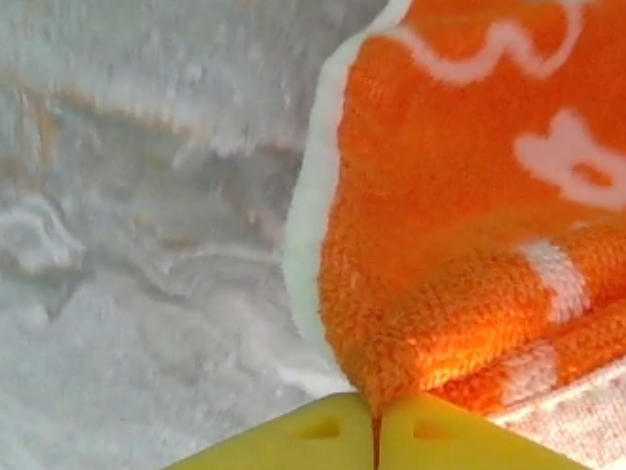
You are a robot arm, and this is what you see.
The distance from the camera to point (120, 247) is 9.2 inches.
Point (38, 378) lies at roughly 8.8 inches from the camera.
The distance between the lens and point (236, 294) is 9.6 inches.
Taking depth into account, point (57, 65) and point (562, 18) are 7.1 inches apart.
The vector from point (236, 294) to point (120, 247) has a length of 1.5 inches.
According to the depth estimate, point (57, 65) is 9.1 inches from the camera.
